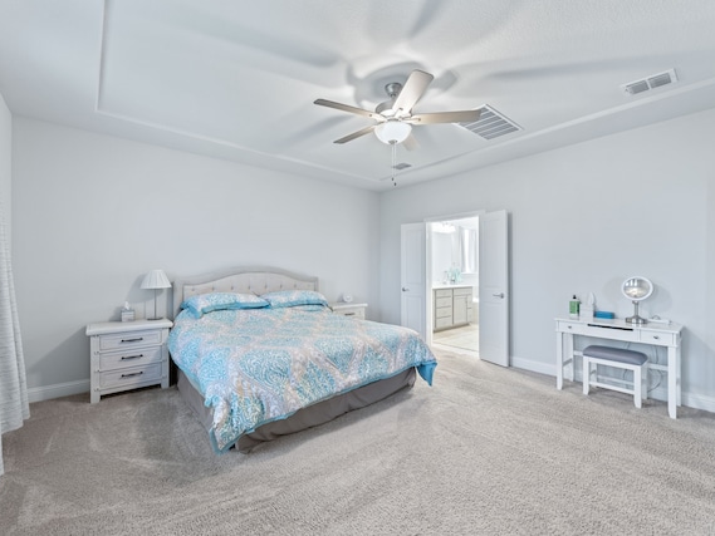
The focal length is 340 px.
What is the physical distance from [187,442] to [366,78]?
301 cm

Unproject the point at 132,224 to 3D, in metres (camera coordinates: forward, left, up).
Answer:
(3.76, 2.53, 0.49)

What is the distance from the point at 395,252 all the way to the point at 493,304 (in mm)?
1987

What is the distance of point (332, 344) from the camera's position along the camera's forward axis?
2.84 meters

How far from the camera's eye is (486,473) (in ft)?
6.98

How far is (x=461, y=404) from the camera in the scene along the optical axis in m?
3.19

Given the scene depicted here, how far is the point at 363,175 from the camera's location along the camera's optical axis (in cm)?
513

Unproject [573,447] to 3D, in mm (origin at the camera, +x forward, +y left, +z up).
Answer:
(2444, -1530, -1276)

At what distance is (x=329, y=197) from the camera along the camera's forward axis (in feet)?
18.2

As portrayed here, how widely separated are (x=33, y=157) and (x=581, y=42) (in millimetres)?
4711

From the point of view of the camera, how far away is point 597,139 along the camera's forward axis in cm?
373

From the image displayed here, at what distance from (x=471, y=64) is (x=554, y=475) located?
2.76 m

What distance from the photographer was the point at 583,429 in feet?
8.89

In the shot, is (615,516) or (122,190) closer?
(615,516)

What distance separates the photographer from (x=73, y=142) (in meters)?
3.43

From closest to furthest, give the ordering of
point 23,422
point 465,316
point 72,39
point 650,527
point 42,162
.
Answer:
point 650,527 < point 72,39 < point 23,422 < point 42,162 < point 465,316

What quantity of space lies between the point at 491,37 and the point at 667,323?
3069mm

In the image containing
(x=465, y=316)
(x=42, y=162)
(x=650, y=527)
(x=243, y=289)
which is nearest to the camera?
(x=650, y=527)

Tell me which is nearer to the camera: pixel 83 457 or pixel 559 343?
pixel 83 457

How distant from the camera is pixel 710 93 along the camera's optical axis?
2.81 meters

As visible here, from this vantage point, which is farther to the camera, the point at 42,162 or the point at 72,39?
the point at 42,162

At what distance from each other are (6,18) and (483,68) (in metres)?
3.00

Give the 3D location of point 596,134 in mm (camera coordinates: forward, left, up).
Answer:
(3634, -2510, 1402)
